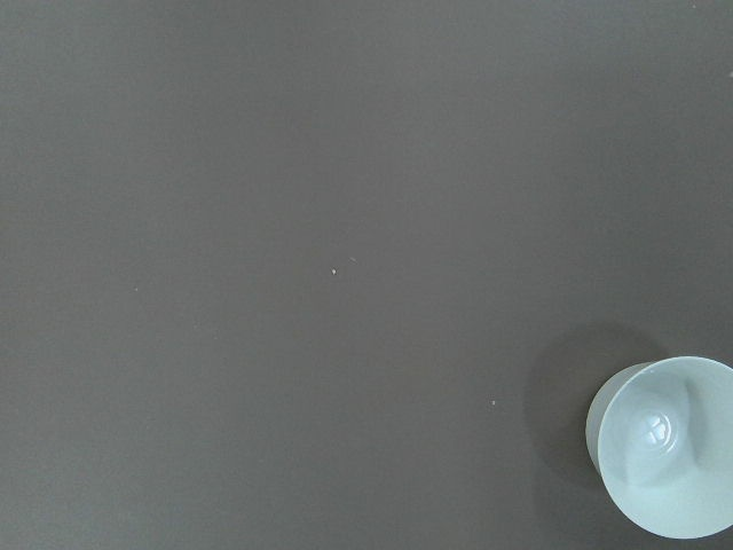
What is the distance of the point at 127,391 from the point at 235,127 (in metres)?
0.201

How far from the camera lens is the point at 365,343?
15.06 inches

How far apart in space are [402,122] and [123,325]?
24.6 centimetres

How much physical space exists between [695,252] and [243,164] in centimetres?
33.8

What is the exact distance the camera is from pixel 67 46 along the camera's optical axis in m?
0.376

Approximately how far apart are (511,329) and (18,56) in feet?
1.316

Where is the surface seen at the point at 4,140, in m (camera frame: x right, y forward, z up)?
(-0.256, 0.373, 0.097)

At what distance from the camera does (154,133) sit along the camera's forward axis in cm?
37.8

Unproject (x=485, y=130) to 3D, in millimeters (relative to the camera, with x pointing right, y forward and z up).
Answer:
(86, 388, 108)

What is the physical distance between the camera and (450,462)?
38.4 cm

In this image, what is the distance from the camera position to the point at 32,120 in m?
0.374

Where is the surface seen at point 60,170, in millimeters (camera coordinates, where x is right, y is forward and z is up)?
(-216, 375, 76)

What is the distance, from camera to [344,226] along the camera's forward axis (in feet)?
1.255

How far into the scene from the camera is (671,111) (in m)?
0.394

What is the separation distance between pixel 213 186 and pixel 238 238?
4.1cm

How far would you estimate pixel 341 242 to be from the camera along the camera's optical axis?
1.255 feet

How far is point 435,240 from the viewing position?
15.17 inches

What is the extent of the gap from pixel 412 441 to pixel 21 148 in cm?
34.7
